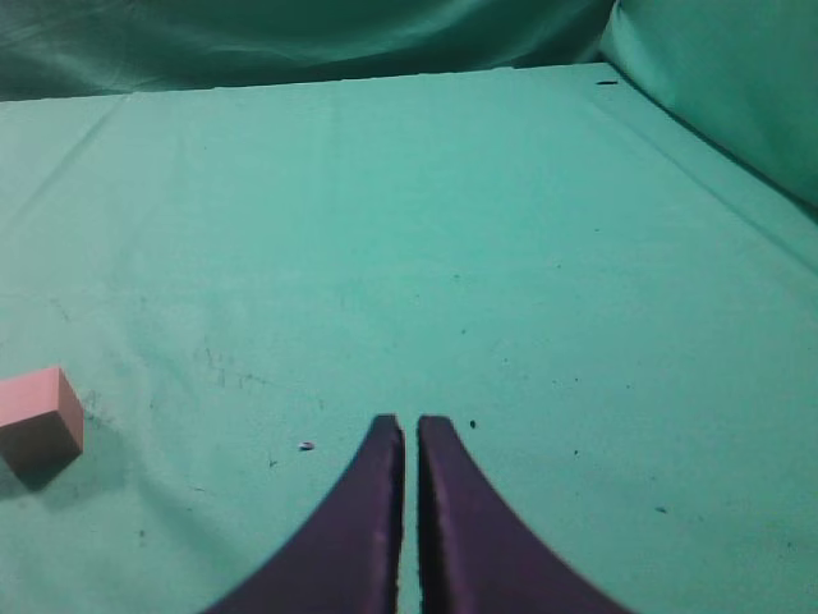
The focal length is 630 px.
How far must the end effector move forward until its tips are level with the cube block? Reply in plain English.
Answer: Looks like 139 mm.
From the jaws, how far left or right is the cube block? Reply in plain English.
Answer: 160 mm to the left, approximately.
